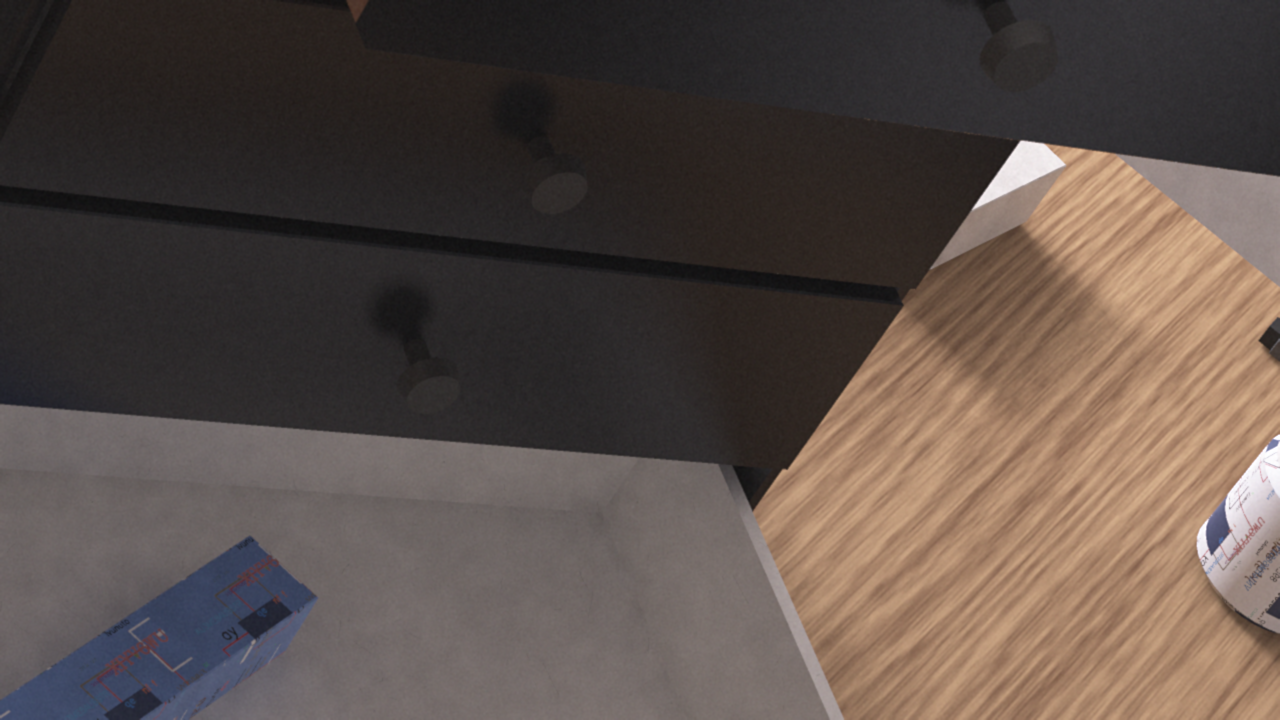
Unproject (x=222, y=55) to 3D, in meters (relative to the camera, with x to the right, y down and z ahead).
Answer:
(-0.162, -0.118, 1.626)

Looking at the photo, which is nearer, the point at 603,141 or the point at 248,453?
the point at 603,141

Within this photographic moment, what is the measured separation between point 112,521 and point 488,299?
0.753 feet

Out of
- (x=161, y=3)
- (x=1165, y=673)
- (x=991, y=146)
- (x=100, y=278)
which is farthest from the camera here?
(x=1165, y=673)

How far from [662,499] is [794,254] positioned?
22.6cm

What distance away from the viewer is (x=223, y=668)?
1.820 meters

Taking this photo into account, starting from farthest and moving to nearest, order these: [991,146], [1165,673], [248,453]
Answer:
[1165,673]
[248,453]
[991,146]

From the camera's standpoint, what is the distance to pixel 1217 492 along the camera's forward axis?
2.343 m

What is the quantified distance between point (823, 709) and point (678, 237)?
9.50 inches

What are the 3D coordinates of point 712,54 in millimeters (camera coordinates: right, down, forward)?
(25, -105, 1442)

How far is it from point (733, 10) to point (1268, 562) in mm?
898

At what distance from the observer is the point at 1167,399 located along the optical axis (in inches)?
93.88

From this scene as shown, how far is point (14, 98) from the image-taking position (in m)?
1.615

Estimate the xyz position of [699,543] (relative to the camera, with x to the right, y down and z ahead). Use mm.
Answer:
(28, 87, 1993)

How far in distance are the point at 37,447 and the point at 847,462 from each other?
1.617 ft

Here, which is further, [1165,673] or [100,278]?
[1165,673]

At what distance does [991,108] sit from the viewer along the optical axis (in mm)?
1513

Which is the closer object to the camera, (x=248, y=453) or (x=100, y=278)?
(x=100, y=278)

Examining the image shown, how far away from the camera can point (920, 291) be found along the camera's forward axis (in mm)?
2346

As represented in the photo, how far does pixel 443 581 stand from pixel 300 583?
122 mm

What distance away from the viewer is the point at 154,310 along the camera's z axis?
5.661 ft

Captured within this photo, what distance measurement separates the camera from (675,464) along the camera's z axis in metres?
2.016

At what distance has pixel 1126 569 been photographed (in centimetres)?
225.2
